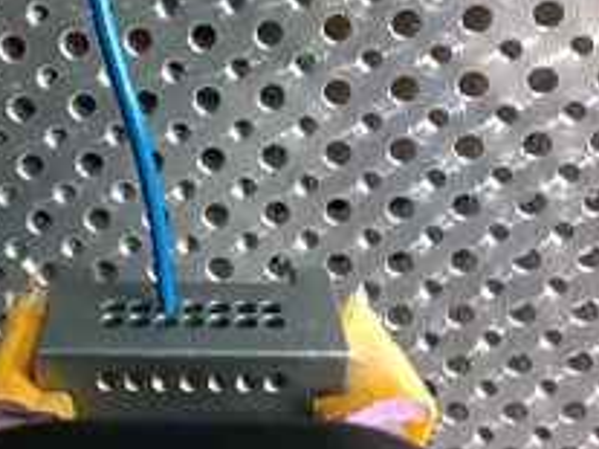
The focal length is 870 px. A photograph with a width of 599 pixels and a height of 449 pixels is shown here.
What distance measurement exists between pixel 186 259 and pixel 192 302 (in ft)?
0.567

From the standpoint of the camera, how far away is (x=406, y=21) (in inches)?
10.50

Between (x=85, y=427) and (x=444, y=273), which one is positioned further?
(x=444, y=273)

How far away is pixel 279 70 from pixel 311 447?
19.8 cm

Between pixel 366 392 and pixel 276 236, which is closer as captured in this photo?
pixel 366 392

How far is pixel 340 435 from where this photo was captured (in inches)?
3.33

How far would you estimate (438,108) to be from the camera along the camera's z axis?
27.6 cm

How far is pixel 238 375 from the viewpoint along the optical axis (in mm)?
115

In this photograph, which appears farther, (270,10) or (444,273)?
(444,273)

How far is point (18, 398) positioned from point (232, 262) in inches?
7.34

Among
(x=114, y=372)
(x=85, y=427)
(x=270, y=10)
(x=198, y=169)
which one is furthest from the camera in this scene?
(x=198, y=169)

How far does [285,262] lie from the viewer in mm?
300

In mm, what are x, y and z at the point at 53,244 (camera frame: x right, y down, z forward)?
(-84, 7, 290)

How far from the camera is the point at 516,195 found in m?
0.289

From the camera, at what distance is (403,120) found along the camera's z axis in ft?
0.908

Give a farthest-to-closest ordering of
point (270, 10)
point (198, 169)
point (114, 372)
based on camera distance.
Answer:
1. point (198, 169)
2. point (270, 10)
3. point (114, 372)

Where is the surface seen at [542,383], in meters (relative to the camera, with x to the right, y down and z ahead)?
(0.085, 0.056, 0.325)

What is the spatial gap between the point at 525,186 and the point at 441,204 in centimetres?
2.6

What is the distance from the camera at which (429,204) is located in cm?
28.9

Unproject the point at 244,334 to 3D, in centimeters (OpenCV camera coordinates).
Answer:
(-0.7, 1.5, 11.7)

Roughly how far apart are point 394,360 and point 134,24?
17.1 cm

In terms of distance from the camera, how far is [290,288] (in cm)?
12.7
